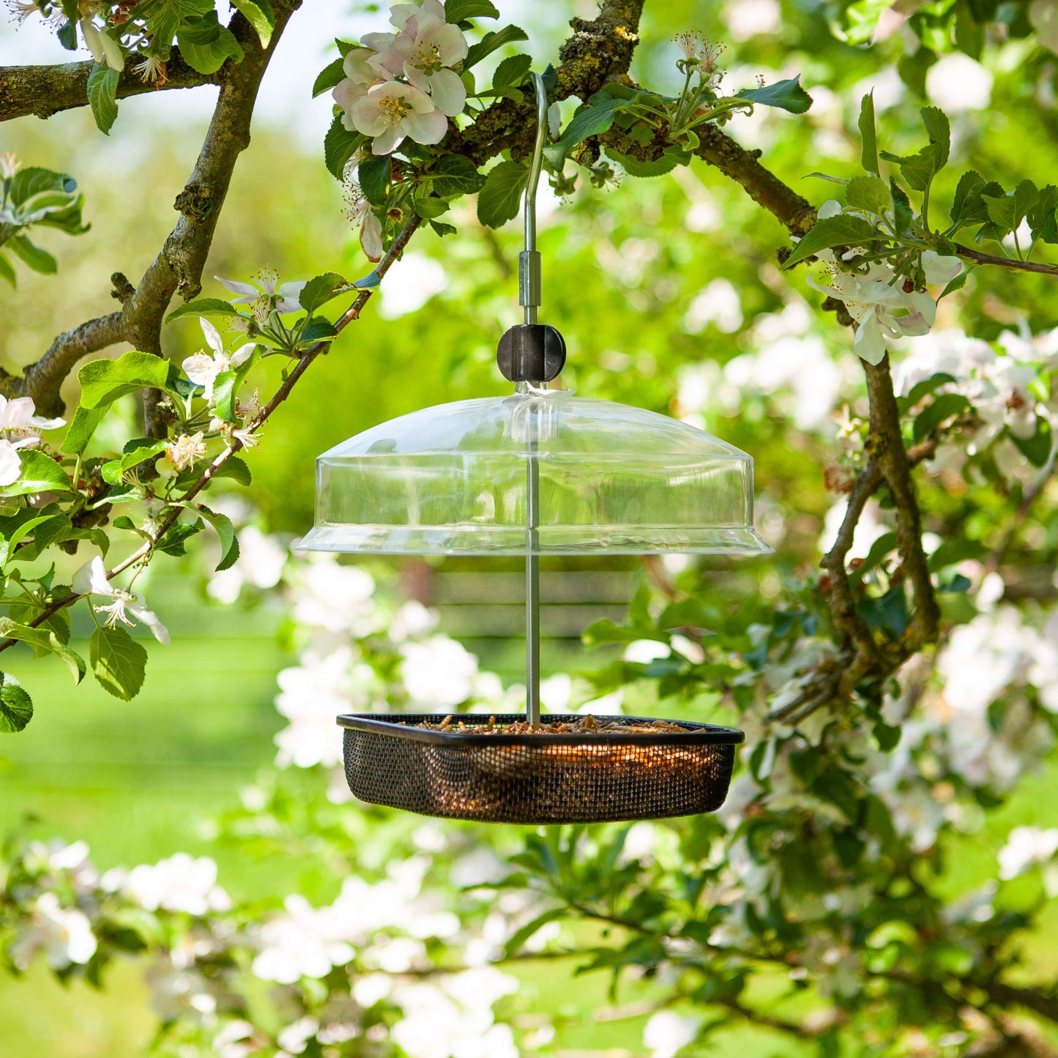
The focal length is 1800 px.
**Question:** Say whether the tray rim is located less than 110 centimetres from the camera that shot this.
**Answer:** yes

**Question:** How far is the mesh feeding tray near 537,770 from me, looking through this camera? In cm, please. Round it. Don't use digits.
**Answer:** eighty-three centimetres

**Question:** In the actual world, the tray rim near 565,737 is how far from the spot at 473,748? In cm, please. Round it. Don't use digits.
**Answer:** four centimetres

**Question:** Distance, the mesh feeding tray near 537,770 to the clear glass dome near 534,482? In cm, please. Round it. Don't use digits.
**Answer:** fourteen centimetres

